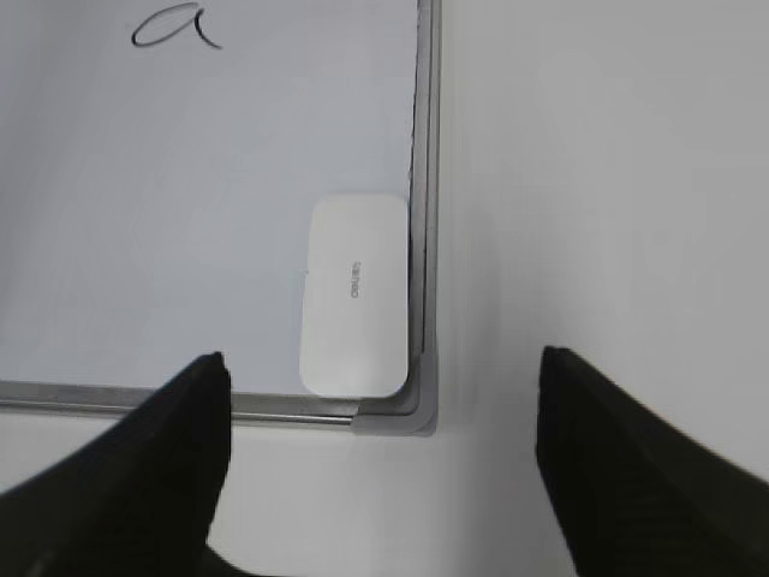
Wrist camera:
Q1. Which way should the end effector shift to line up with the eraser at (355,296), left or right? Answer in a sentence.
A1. To line up with the eraser at (355,296), the gripper must shift left.

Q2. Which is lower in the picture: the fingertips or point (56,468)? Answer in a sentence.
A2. Point (56,468) is lower in the picture.

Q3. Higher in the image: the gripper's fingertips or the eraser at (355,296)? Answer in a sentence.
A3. The eraser at (355,296) is higher in the image.

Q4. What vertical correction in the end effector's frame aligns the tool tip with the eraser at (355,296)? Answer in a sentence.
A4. The up/down offset of the eraser at (355,296) from the tool axis, in the end effector's frame, is 3.2in down.

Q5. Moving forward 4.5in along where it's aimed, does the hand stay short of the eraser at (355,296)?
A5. Yes.

